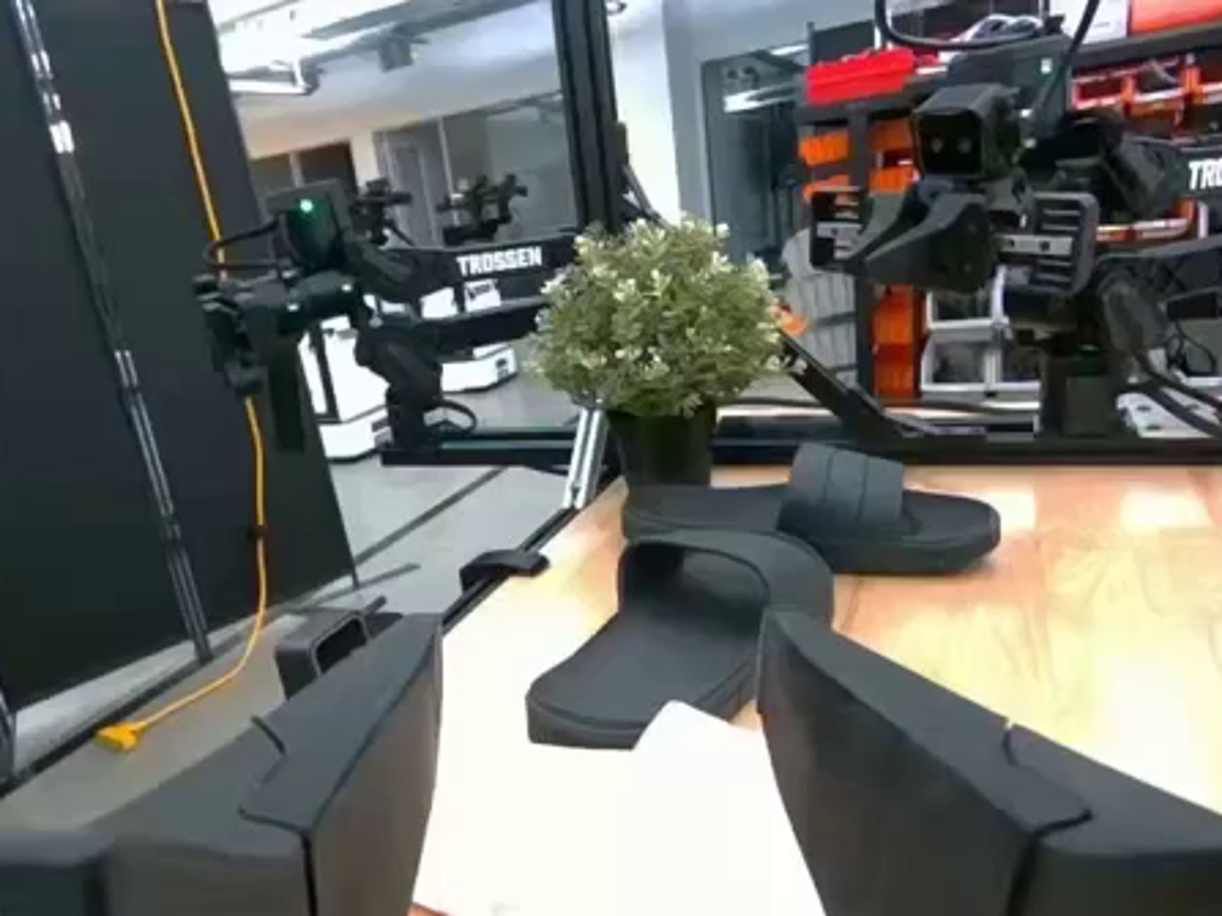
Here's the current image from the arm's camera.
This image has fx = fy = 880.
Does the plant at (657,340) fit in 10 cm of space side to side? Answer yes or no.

No.

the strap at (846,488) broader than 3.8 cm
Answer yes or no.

Yes.

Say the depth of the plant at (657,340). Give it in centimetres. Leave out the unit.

59.6

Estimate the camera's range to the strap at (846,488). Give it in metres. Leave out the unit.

0.541

